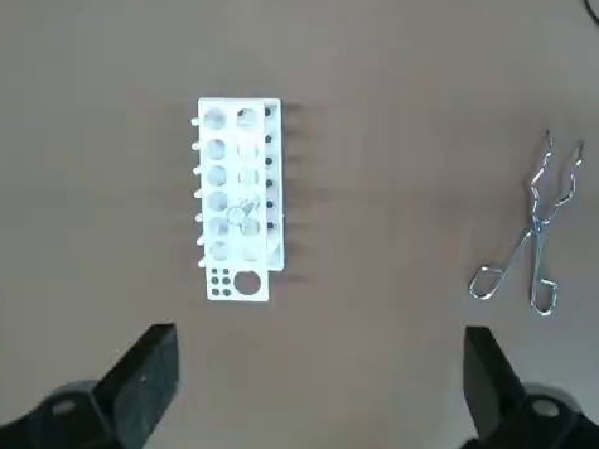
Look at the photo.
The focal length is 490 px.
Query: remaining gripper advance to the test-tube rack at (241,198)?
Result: about 37.0cm
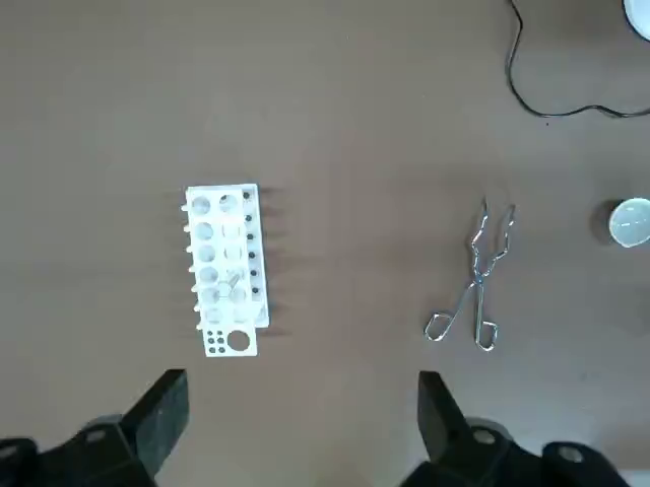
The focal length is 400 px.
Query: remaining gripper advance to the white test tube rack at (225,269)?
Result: about 34.3cm
